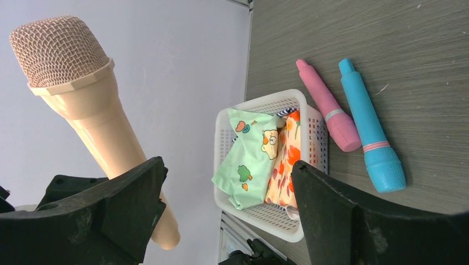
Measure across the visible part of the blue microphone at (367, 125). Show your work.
Physical span ≈ 23.3 cm
Endpoints: (341, 60), (393, 191)
Span in the image = √((393 - 341)² + (191 - 60)²) = 141 px
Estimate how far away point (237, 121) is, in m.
0.63
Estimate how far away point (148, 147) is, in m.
0.71
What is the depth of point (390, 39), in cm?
37.4
